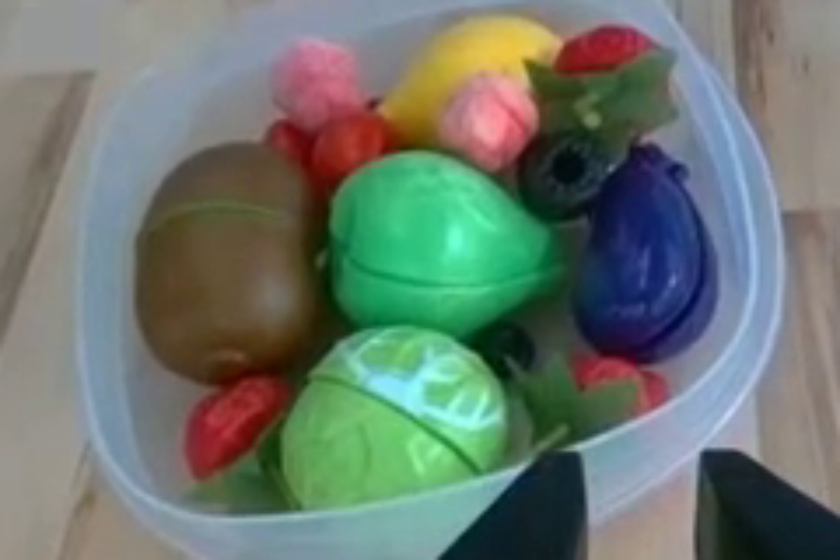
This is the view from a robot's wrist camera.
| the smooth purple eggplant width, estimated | 3.1cm |
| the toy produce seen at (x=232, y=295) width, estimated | 4.5cm |
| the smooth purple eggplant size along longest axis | 5.5cm |
